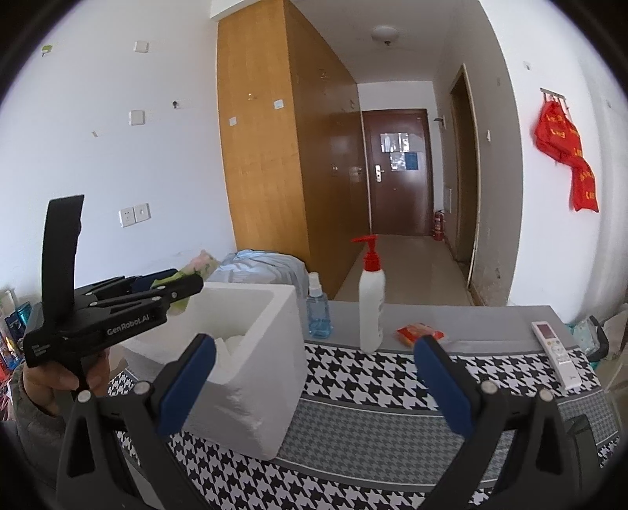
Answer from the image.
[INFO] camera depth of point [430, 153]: 10.0 ft
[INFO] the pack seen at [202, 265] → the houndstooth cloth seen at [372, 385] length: 0.9 ft
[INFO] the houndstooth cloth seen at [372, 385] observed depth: 1.1 ft
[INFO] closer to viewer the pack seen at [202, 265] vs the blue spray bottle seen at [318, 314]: The pack
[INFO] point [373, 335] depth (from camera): 1.2 ft
